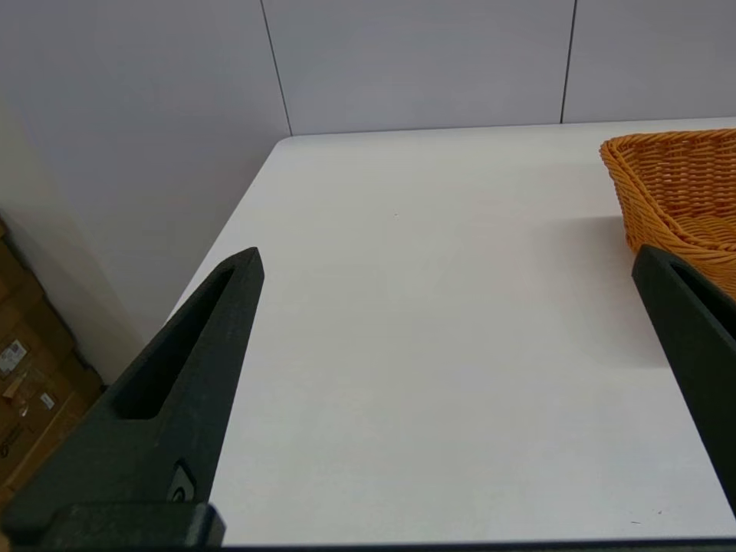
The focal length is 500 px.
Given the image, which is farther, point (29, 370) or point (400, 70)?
point (29, 370)

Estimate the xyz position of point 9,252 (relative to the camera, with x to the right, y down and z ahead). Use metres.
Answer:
(-0.635, -0.041, 0.947)

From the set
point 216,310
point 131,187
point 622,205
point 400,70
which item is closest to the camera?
point 216,310

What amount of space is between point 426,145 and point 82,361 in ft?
3.046

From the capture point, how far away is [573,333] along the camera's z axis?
0.381 m

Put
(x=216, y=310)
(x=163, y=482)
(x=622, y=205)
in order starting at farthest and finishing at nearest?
(x=622, y=205)
(x=216, y=310)
(x=163, y=482)

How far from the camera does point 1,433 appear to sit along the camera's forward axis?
977mm

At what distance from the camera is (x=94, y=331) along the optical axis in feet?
3.520

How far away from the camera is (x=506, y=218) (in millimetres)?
513

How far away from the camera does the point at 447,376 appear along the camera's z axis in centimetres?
36.4

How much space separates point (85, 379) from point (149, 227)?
50.4 centimetres

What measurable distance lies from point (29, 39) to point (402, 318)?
64.0 cm

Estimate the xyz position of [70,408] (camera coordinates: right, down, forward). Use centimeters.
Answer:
(-63.9, 28.7, 113.1)

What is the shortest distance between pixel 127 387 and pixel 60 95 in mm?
805

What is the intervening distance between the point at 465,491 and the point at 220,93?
619 millimetres

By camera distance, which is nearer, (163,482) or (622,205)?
(163,482)

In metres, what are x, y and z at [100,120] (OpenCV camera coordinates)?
(-0.382, -0.223, 0.753)

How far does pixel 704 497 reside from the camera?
0.270m

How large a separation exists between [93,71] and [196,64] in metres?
0.145

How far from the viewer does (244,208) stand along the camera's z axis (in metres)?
0.586

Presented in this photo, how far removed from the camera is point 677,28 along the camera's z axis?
59.4 cm

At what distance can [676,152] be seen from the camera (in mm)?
436

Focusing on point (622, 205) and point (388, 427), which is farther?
point (622, 205)
